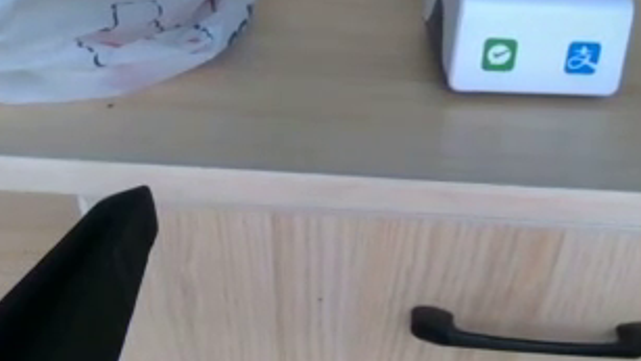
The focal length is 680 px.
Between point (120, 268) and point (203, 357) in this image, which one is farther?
point (203, 357)

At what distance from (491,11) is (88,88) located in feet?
0.685

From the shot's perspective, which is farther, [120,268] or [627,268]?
[627,268]

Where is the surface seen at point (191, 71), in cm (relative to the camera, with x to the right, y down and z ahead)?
(-7.1, -5.9, 39.9)

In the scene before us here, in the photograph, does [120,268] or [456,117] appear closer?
[120,268]

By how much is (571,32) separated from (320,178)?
0.531ft

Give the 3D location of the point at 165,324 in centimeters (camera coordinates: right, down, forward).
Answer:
(-8.3, 8.0, 37.5)

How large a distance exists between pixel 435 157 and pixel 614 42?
12.7 cm

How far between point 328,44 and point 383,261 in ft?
0.530

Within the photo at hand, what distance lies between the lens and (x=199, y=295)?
0.360 m

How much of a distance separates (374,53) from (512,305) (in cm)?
17.8

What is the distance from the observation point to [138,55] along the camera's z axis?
359 millimetres

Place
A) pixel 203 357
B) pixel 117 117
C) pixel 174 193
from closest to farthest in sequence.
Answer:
pixel 174 193 → pixel 117 117 → pixel 203 357

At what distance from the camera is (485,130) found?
0.350 metres

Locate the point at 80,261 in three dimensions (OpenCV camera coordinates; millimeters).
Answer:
(-36, 13, 107)

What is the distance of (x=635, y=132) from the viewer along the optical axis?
352mm

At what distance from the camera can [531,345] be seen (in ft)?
1.106

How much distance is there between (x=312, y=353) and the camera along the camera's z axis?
37.8 centimetres

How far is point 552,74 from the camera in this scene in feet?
1.213

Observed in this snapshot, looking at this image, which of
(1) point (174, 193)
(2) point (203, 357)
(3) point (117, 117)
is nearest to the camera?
(1) point (174, 193)

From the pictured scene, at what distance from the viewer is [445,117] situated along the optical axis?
0.360 meters

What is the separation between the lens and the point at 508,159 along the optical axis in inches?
12.74

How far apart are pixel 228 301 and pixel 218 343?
3.4cm
